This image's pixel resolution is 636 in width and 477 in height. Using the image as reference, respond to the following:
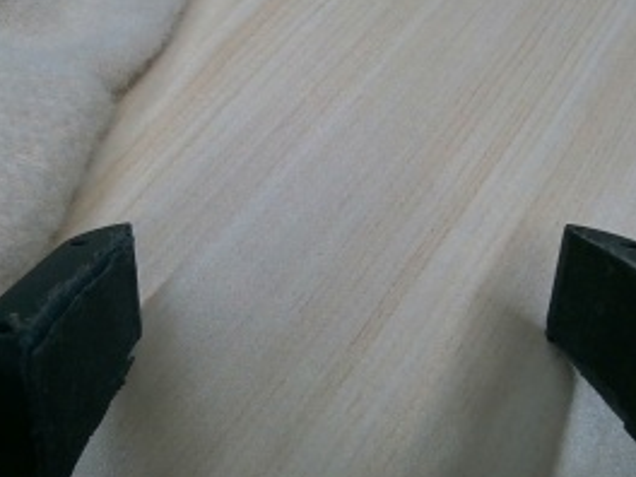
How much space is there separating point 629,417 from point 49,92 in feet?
0.454

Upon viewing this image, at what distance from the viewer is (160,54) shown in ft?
0.443

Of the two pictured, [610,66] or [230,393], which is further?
[610,66]

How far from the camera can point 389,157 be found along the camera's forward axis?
0.403 ft

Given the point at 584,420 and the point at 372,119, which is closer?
the point at 584,420

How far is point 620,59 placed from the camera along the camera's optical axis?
139 mm

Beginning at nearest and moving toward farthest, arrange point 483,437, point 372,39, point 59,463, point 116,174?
point 59,463 < point 483,437 < point 116,174 < point 372,39

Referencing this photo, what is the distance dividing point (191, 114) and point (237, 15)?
0.118 ft

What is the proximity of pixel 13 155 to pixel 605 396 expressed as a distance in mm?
129

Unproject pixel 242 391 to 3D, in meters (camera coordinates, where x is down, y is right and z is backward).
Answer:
(0.029, -0.014, -0.098)

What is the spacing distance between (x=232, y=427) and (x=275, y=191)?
50 mm

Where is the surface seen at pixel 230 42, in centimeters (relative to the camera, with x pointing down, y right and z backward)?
(-5.3, -2.4, -13.8)

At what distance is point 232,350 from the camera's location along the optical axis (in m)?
0.102

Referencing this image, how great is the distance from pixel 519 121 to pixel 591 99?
0.021 m

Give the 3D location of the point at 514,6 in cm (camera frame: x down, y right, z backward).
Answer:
(-6.6, 5.5, -14.7)

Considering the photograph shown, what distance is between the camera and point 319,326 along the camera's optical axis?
0.343 feet

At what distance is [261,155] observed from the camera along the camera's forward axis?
0.122m

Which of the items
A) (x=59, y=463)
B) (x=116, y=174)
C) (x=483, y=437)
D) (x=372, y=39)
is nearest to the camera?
(x=59, y=463)

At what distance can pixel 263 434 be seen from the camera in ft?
0.313

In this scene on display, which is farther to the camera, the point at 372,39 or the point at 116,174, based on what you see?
the point at 372,39

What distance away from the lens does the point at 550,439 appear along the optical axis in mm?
97

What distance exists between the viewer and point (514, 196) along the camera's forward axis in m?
0.119
